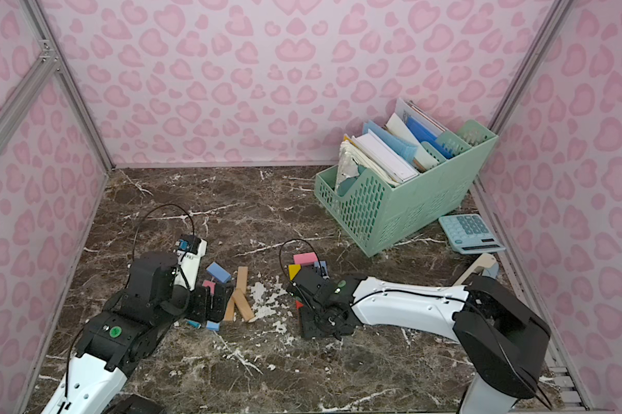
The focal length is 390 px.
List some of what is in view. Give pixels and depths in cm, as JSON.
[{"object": "green plastic file basket", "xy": [378, 215], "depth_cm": 89.6}, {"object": "blue folder", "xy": [422, 132], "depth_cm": 99.5}, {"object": "white papers stack", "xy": [359, 150], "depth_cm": 89.7}, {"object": "upright wooden block", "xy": [242, 270], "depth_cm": 98.6}]
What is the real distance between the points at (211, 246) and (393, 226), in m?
0.48
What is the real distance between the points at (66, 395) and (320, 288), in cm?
42.0
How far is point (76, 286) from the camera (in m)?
0.97
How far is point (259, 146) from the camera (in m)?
1.23
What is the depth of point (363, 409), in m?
0.79
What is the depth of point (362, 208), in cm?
94.7
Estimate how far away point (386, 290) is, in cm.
59.3
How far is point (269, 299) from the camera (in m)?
0.94
